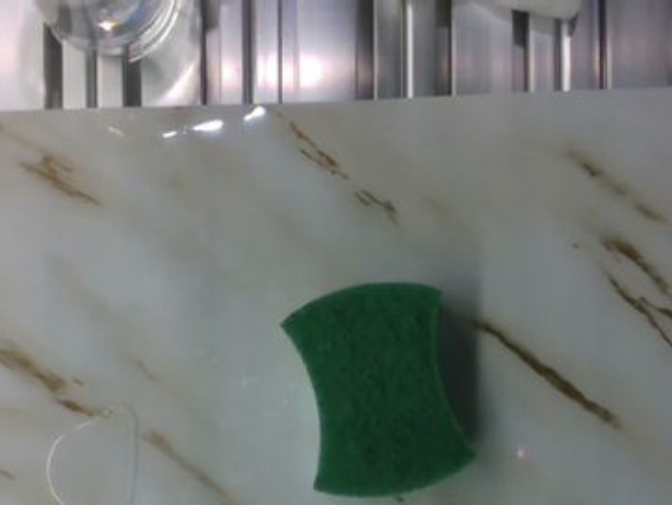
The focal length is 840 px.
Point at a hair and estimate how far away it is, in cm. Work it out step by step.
Pixel: (93, 476)
Edge pixels: (46, 467), (135, 474)
Apparent size = sqrt((135 - 46)**2 + (474 - 467)**2) = 89 px
Real size ~ 4.5 cm
Depth = focal length * real size / apparent size = 840 * 4.5 / 89 = 42.5 cm
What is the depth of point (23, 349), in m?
0.42
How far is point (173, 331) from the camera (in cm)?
42.5
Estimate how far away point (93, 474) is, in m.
0.42
